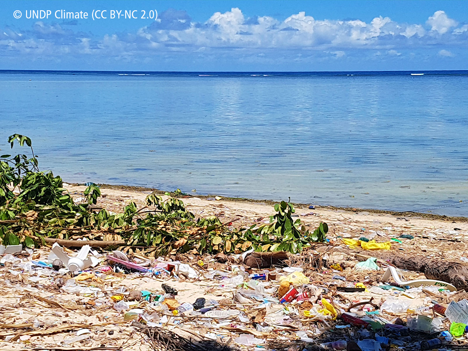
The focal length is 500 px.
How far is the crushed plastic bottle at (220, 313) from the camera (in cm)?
364.5
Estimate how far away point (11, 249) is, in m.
4.953
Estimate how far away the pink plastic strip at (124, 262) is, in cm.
454.3
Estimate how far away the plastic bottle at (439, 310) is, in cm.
365.4
